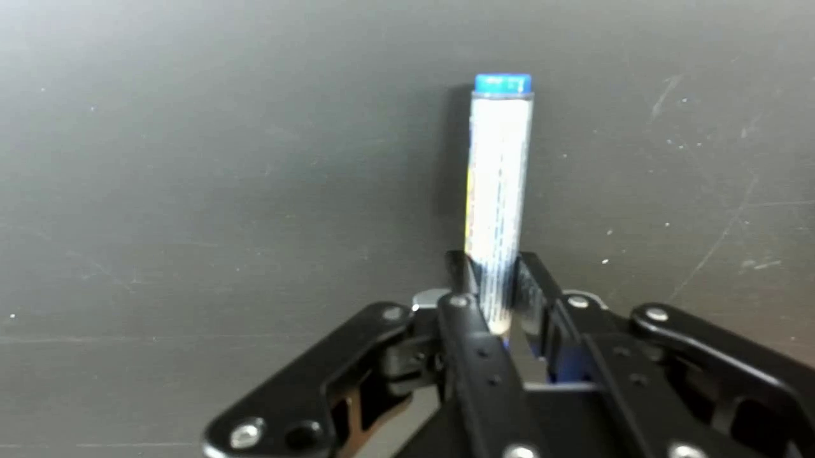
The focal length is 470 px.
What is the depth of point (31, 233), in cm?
17.0
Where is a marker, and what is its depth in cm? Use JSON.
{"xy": [502, 94], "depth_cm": 13.9}
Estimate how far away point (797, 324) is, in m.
0.22
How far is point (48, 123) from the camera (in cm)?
15.6
